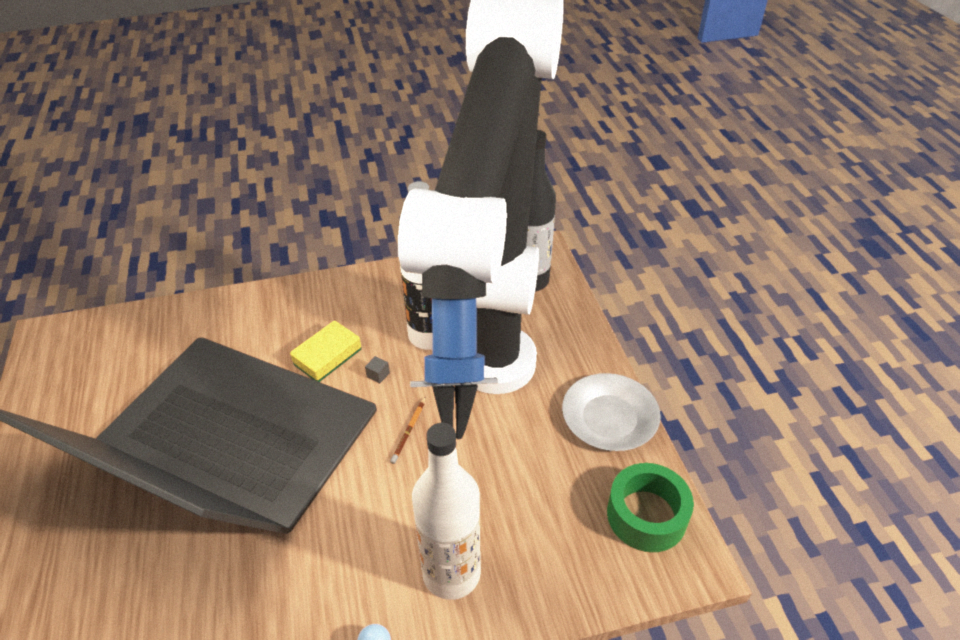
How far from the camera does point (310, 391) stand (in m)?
1.156

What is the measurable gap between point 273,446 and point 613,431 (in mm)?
508

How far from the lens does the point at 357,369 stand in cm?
120.3

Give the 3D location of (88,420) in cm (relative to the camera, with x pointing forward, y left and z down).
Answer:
(113.4, 60.6, 15.6)

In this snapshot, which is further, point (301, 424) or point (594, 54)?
point (594, 54)

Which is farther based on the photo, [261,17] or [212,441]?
[261,17]

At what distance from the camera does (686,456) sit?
1.793 meters

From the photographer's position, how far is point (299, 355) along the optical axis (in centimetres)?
118.4

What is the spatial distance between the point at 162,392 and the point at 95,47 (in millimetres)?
2935

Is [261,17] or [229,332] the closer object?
[229,332]

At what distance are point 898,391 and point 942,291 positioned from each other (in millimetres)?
479

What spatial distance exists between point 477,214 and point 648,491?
48.9 centimetres

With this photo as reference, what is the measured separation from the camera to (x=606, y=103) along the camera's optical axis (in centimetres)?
300.6

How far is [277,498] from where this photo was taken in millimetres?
1021

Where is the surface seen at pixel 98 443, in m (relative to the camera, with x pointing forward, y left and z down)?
(1.030, 0.536, 0.174)

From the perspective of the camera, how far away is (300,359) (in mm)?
1179

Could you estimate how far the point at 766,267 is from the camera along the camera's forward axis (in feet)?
7.490
